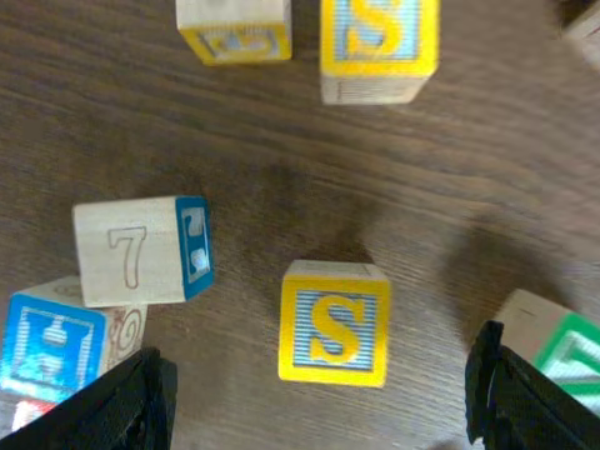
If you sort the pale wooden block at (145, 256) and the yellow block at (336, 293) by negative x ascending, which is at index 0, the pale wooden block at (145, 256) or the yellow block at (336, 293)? the yellow block
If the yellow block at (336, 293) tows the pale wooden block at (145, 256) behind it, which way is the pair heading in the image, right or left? right
